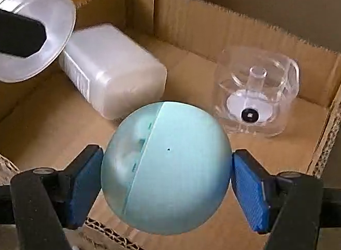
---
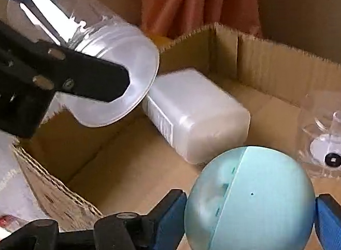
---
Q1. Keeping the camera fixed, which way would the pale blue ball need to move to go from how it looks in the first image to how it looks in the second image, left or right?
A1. right

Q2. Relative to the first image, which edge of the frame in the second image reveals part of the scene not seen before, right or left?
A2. left

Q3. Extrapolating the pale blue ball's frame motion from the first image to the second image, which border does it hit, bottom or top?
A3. bottom

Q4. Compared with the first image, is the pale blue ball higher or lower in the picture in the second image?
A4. lower

